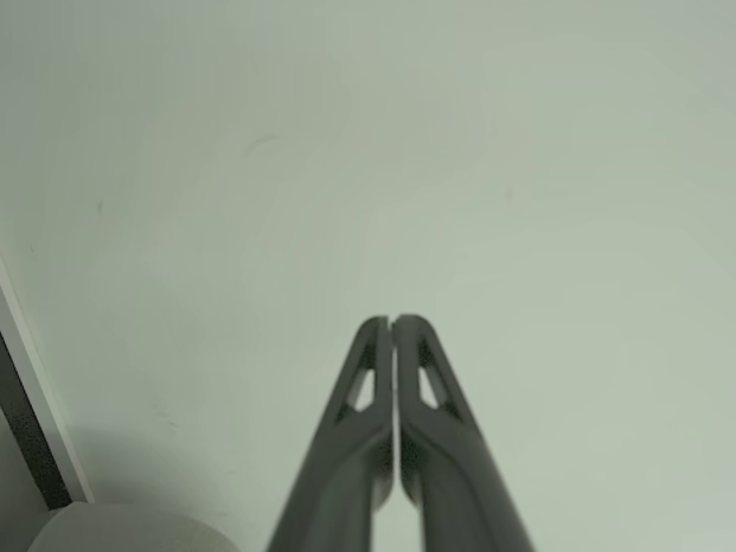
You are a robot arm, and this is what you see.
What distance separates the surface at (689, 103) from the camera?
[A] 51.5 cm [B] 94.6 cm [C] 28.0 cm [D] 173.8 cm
A

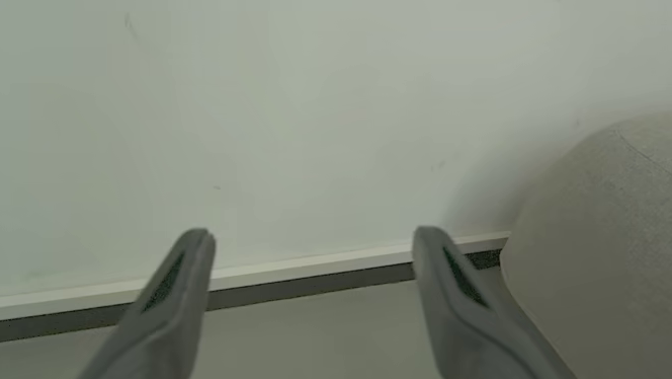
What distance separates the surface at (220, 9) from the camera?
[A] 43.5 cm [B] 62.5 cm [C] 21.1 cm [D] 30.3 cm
A

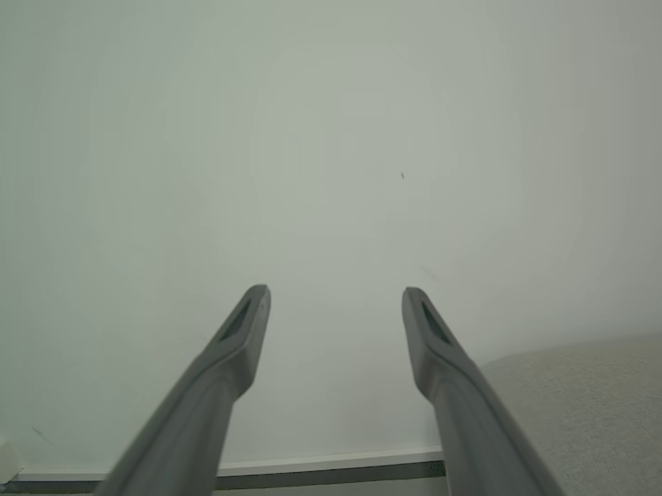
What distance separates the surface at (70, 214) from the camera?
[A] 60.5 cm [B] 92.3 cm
A

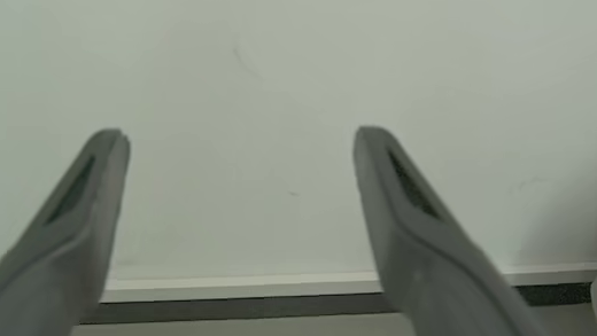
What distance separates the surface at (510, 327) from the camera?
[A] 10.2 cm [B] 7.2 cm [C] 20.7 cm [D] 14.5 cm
B

